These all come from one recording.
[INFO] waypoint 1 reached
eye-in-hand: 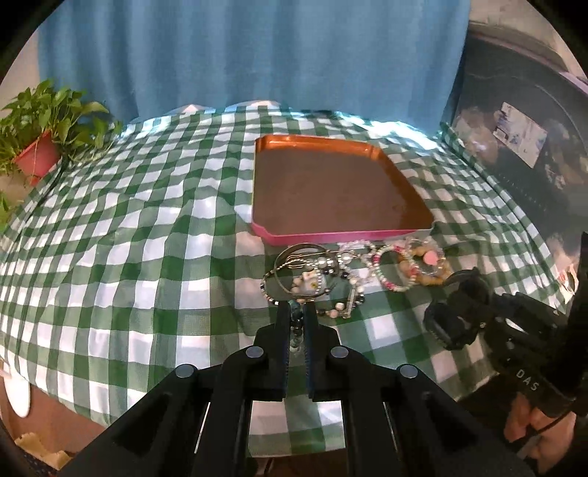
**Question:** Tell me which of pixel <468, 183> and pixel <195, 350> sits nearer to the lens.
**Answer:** Going with pixel <195, 350>.

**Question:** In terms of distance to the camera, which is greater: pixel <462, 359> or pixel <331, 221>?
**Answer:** Pixel <331, 221> is the farther one.

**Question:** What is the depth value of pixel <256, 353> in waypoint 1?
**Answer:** 71 mm or so.

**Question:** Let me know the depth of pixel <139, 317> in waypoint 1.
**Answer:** Estimated at 177 mm.

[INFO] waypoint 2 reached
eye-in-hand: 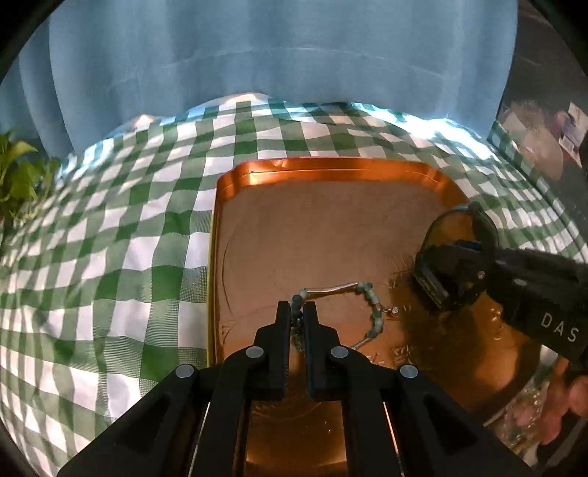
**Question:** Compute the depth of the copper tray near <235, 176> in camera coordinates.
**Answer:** 199 mm or so.

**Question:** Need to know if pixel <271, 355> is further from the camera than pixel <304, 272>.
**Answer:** No.

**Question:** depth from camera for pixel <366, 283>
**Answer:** Approximately 146 mm.

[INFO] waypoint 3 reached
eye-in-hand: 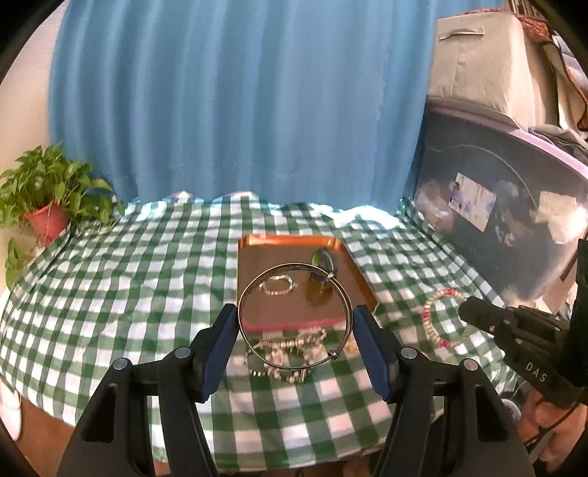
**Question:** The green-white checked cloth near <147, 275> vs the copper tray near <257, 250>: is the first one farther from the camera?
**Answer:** No.

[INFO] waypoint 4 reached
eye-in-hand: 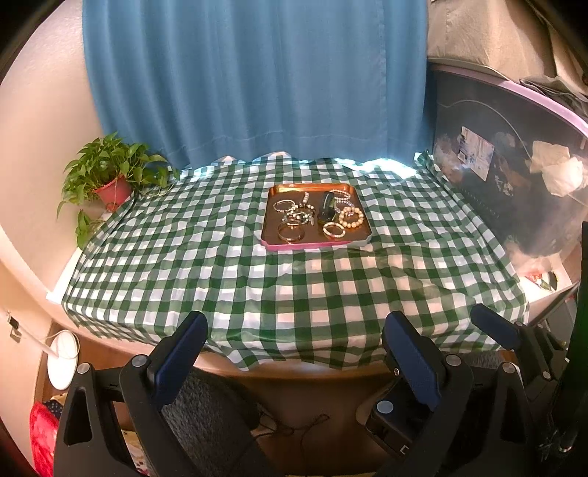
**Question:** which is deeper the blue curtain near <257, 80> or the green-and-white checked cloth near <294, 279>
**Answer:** The blue curtain.

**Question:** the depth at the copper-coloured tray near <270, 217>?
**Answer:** Around 583 mm.

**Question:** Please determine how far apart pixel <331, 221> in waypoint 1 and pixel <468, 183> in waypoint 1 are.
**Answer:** Straight line: 420 mm.

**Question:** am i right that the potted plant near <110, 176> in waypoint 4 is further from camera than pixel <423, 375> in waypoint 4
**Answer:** Yes.

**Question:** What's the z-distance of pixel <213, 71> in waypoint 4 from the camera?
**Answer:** Roughly 554 mm.

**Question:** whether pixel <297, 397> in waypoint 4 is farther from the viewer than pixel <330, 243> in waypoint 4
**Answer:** Yes.

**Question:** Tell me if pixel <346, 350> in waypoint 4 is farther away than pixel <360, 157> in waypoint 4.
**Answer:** No.

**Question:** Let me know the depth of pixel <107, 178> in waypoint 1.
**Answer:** Depth: 313 mm.

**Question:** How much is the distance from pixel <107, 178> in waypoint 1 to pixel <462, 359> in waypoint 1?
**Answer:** It comes to 625 mm.

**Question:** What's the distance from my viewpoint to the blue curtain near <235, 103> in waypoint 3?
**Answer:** The depth is 514 mm.

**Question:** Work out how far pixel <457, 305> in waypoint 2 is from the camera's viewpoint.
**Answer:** 130 mm from the camera.

